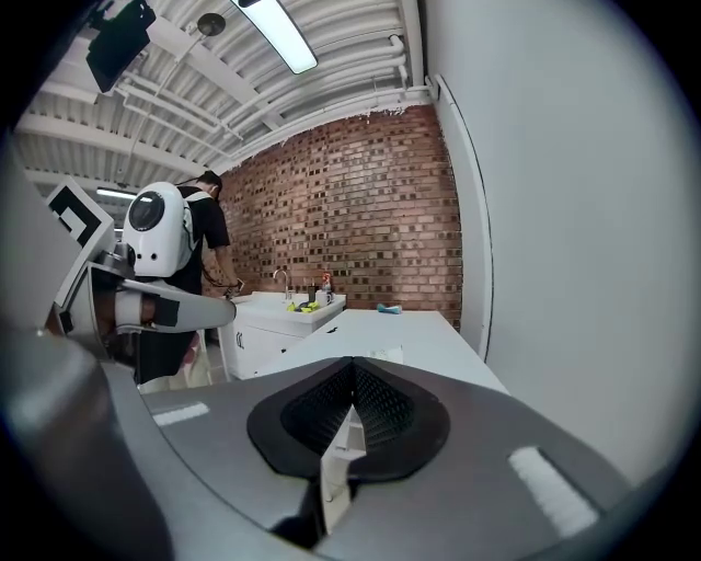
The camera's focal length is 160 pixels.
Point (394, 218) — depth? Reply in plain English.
The z-distance from the camera to point (394, 218) is 112.5 centimeters.
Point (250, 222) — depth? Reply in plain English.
The z-distance from the camera to point (250, 222) is 156.8 centimeters.
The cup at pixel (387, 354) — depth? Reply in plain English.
The z-distance from the camera to the cup at pixel (387, 354) is 36.5 centimeters.
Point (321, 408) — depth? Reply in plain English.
The z-distance from the camera to point (321, 408) is 6.8 centimeters.
